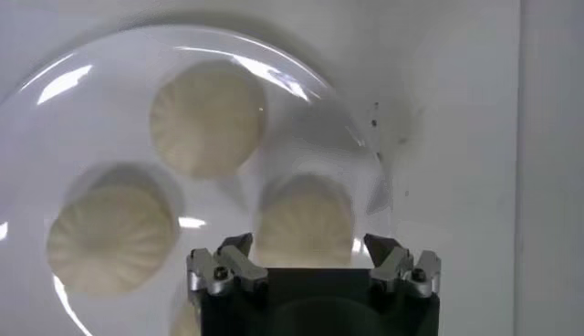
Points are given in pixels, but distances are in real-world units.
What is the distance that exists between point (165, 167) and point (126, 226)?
5.5 centimetres

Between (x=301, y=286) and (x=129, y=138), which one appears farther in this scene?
(x=129, y=138)

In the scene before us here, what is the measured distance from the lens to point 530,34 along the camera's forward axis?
280 millimetres

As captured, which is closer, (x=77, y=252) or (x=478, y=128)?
(x=77, y=252)

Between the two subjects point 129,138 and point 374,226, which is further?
point 374,226

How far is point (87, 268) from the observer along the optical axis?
229mm

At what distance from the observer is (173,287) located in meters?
0.24

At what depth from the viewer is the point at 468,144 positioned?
280 mm

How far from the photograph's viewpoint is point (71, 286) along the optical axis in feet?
0.75

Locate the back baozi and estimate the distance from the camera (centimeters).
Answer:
(304, 224), 25.3 centimeters

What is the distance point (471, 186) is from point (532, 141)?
7.5cm

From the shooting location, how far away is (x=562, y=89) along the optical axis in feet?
0.88

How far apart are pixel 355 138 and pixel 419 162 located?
67 mm

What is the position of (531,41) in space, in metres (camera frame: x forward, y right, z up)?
(0.280, 0.223, 0.121)

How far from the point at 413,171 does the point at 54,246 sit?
30.0 centimetres

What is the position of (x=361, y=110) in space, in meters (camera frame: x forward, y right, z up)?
(0.262, 0.058, 0.051)

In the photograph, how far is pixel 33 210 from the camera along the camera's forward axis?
22.1 centimetres

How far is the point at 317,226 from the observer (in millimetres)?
255
